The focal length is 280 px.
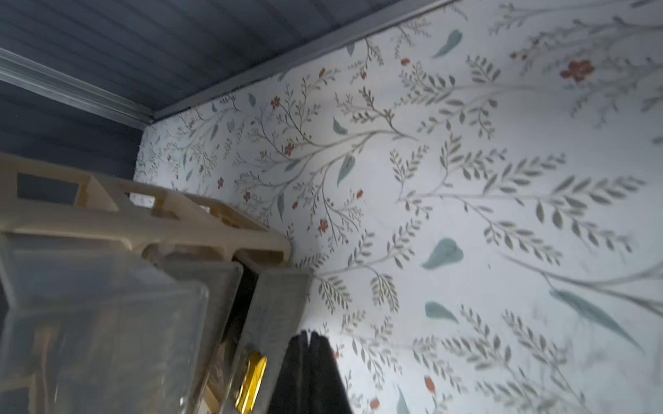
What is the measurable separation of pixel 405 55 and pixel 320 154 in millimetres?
123

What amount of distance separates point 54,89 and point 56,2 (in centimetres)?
26.2

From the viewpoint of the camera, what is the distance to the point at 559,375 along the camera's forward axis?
175mm

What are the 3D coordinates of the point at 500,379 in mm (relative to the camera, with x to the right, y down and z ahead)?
(107, 102, 190)

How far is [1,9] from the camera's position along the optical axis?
0.383 meters

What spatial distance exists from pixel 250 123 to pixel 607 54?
36.3cm

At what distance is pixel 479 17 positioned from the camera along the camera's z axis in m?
0.229

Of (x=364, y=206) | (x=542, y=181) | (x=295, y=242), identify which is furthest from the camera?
(x=295, y=242)

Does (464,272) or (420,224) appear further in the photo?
(420,224)

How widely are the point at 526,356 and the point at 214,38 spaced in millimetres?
493

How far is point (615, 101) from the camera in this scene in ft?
0.580

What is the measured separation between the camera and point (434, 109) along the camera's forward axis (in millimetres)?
240

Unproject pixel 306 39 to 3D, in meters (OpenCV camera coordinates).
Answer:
(-0.036, -0.217, 0.372)

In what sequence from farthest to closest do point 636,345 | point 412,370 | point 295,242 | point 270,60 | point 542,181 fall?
point 270,60 > point 295,242 > point 412,370 > point 542,181 > point 636,345

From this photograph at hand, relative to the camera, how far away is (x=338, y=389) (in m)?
0.073

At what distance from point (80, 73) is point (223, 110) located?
397mm

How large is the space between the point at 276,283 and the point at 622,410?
220 mm

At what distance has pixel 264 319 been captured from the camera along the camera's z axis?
9.58 inches

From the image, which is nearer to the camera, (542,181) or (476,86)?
(542,181)

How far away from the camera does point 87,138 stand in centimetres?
59.2

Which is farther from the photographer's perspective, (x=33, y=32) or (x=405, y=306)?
(x=33, y=32)

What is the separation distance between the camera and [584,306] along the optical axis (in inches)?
6.82

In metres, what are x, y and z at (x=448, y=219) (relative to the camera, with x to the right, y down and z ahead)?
(0.089, 0.008, 0.222)
